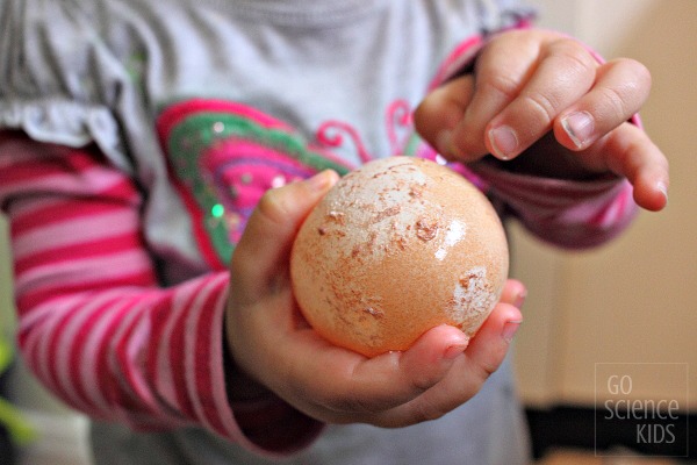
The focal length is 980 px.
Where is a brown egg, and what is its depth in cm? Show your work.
Location: (397, 257)
Opposite edges: (295, 290), (500, 222)
Size in pixels = sqrt((500 - 295)**2 + (290 - 222)**2) = 216 px
Physical size ~ 5.0 cm
Distance from the camera = focal length * physical size / size in pixels = 980 * 5.0 / 216 = 22.7 cm
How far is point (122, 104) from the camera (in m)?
0.304
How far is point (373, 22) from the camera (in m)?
0.330
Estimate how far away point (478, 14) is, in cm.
33.5
